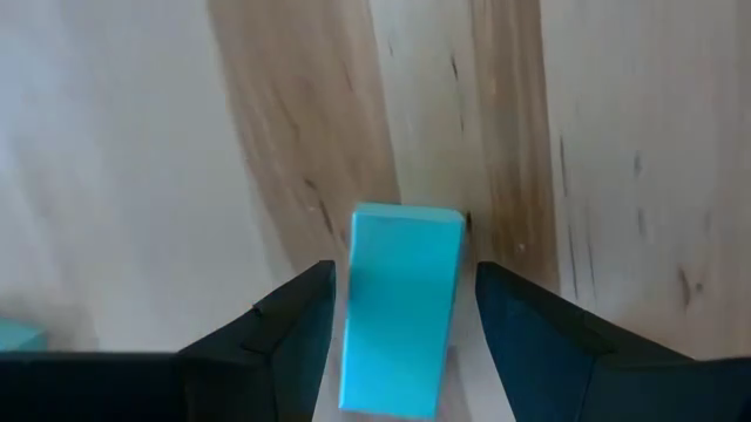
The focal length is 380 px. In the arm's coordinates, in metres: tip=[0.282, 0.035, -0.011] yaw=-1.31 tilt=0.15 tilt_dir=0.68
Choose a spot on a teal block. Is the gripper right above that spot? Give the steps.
Teal block: pixel (399, 310)
Spot straight below the gripper: (413, 280)
Offset right in the picture ≈ -0.004 m
Offset up in the picture ≈ -0.004 m
Picture right, in the arm's axes = (cos(yaw), sin(yaw)) = (cos(-1.31), sin(-1.31)) = (0.258, -0.966)
Picture up, in the arm's axes = (-sin(yaw), cos(yaw)) = (0.966, 0.258)
Move = offset right × picture right + offset up × picture up = -0.004 × (0.258, -0.966) + (-0.004) × (0.966, 0.258) = (-0.005, 0.003) m
New position = tip + move = (0.282, 0.035) + (-0.005, 0.003) = (0.277, 0.038) m
Length of the move = √((-0.005)² + 0.003²) = 0.006 m
Lined up (within 0.02 m)? 0.006 < 0.02, so yes
